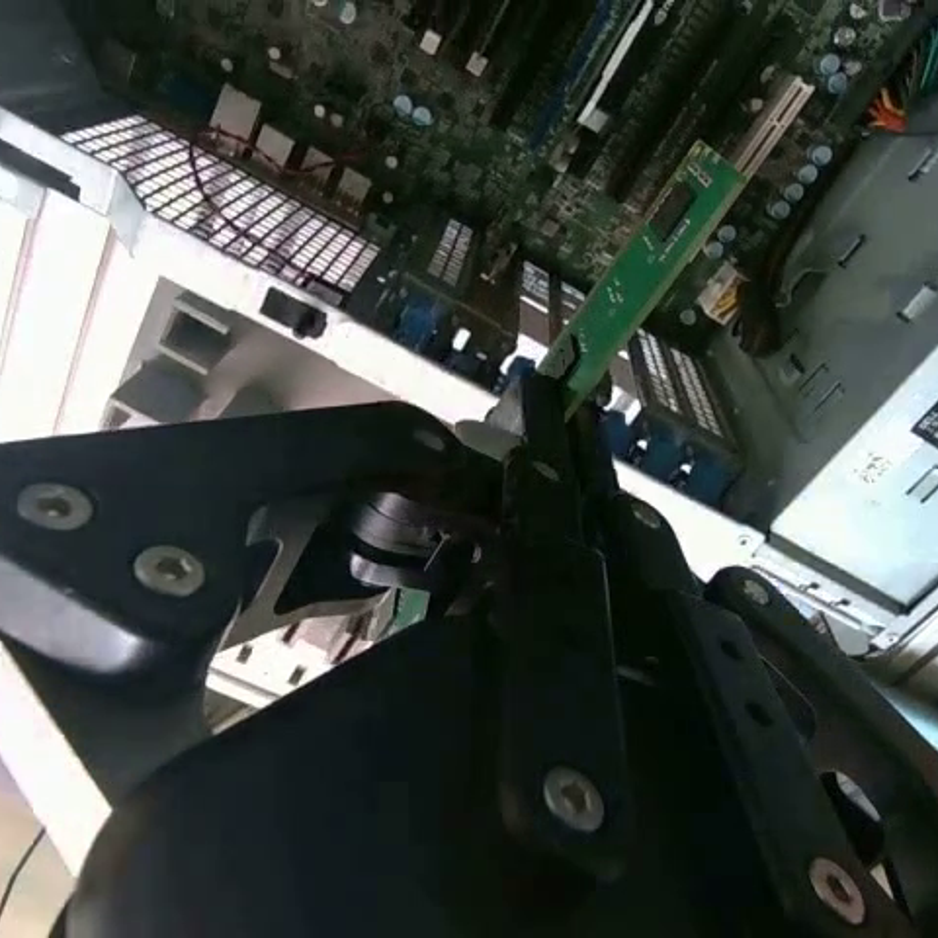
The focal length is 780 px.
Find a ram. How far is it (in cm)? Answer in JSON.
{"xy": [651, 258], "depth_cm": 15.7}
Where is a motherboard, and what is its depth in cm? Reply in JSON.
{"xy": [522, 79], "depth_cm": 33.1}
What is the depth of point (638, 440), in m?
0.293
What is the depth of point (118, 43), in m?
0.313
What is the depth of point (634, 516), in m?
0.132
